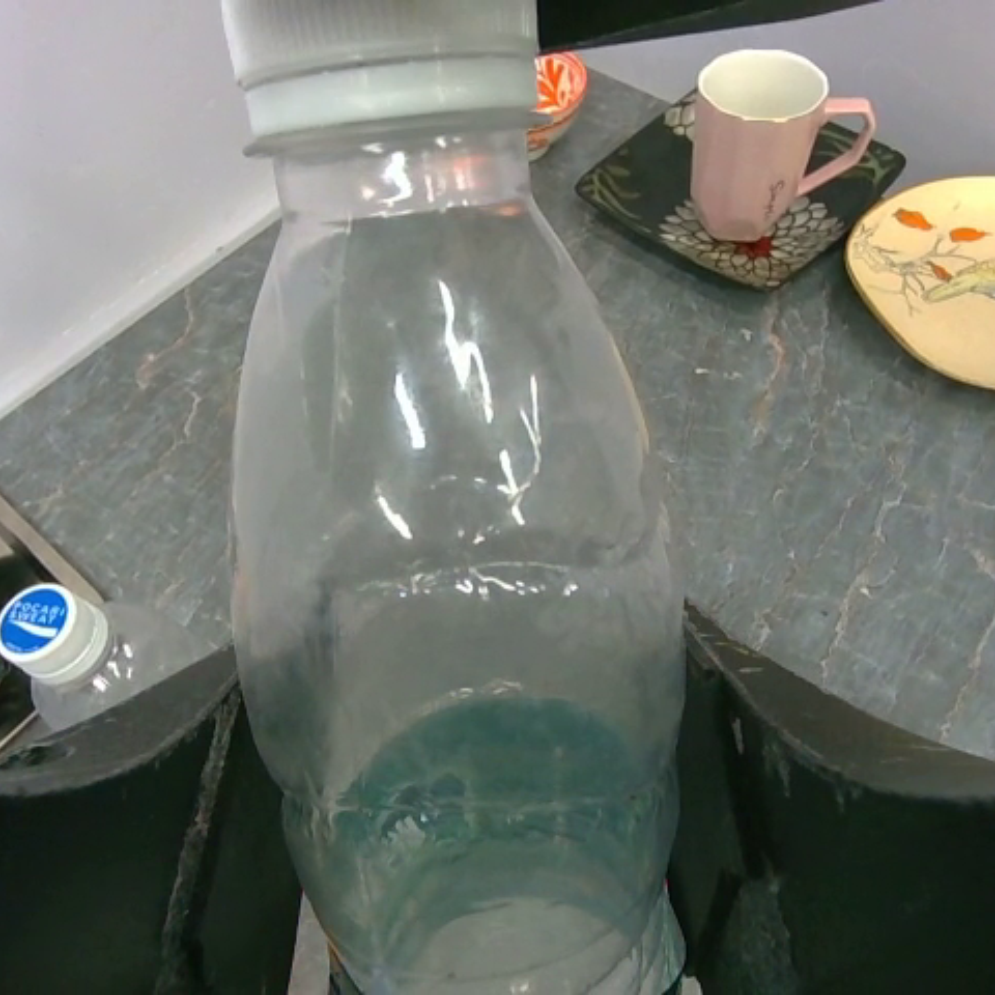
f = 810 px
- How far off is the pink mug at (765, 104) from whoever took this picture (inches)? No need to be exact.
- About 22 in
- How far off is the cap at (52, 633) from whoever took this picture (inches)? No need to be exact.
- About 11 in
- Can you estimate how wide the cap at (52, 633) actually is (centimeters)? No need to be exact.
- About 4 cm
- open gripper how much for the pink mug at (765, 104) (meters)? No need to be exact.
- About 0.12 m
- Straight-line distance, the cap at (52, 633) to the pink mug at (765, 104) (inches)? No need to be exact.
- About 21 in
